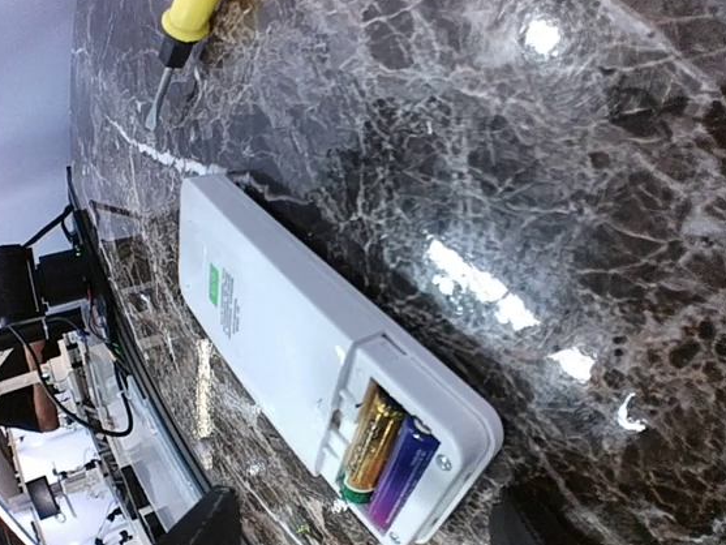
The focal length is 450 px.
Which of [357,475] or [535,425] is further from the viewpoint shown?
[357,475]

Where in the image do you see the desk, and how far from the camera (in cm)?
(549, 127), 7.0 cm

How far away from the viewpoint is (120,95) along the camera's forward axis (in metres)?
0.261

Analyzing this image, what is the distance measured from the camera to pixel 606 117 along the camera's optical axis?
0.203ft

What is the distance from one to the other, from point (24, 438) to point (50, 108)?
3.806m

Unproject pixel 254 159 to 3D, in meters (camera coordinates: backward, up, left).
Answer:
(-0.142, 0.037, 0.036)

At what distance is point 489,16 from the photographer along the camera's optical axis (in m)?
0.072

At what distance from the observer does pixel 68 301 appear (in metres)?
0.446

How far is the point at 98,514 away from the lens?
8.824 ft

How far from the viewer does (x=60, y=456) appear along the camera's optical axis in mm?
2813

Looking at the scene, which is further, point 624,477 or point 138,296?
point 138,296

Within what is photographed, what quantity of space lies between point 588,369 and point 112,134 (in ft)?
1.119

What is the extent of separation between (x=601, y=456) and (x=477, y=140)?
2.61 inches

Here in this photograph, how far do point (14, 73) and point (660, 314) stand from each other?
68.1 cm

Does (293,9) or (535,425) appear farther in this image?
(293,9)

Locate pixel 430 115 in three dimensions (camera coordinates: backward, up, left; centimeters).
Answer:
(-8.8, 3.2, -1.4)

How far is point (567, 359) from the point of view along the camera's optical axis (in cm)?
7.6

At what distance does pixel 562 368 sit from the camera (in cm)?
7.7
